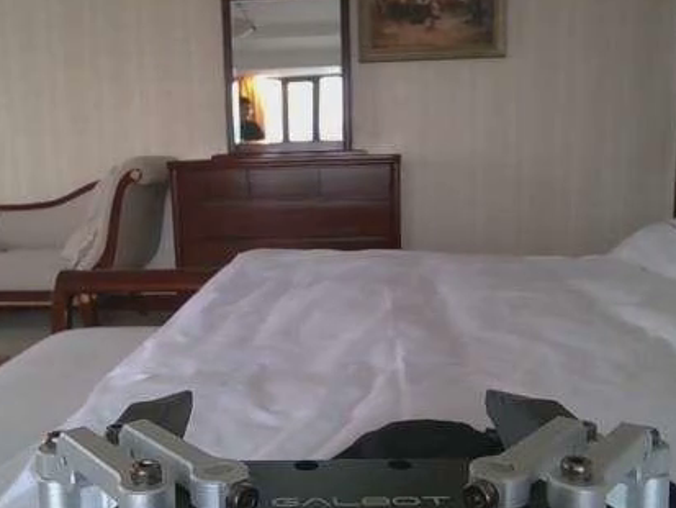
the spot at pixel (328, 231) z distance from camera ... 318 cm
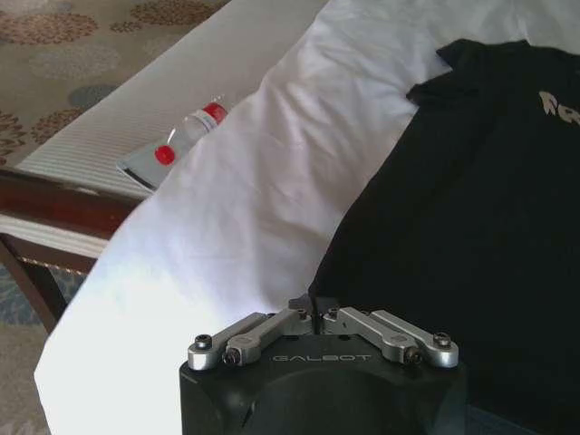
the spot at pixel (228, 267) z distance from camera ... 27 cm
